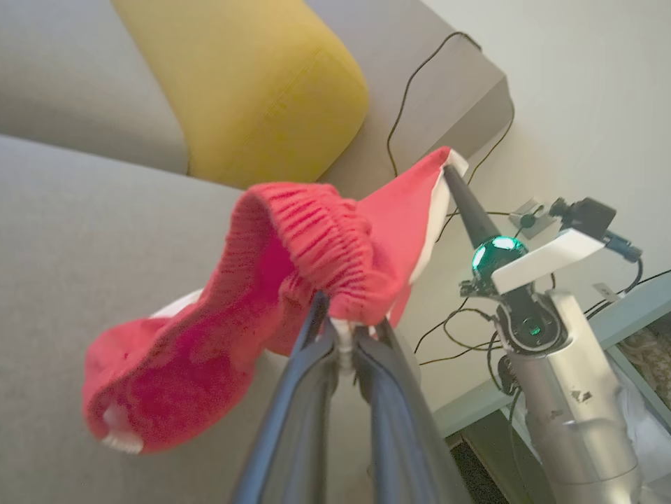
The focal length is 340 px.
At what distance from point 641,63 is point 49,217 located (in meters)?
1.37

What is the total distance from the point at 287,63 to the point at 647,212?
101.8 cm

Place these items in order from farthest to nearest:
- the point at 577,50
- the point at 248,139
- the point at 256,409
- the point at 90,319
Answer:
the point at 577,50 → the point at 248,139 → the point at 256,409 → the point at 90,319

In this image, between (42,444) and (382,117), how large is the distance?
0.87m

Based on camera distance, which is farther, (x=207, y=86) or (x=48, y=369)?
(x=207, y=86)

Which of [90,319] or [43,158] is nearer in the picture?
[90,319]

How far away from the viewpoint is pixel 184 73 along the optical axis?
0.81m

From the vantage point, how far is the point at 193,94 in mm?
787

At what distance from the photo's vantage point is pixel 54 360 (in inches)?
10.01

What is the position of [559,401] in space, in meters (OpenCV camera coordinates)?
(0.182, 0.122, 0.264)

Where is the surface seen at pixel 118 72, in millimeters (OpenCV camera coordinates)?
(-450, -372, 719)

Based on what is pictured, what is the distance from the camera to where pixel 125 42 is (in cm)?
86.3

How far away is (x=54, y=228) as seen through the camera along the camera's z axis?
334mm

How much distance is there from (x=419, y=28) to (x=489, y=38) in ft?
1.22

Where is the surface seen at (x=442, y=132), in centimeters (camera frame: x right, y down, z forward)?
(25.4, -28.2, 81.3)

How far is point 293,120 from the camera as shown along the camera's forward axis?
735 mm

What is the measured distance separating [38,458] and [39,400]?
4.0cm

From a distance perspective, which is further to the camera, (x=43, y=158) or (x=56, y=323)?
(x=43, y=158)

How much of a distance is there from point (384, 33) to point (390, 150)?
309mm

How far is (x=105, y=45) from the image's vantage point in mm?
768

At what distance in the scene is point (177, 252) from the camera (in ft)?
1.40

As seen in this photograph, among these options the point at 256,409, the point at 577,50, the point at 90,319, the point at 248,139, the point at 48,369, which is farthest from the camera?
the point at 577,50

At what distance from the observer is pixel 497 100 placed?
84.9 centimetres
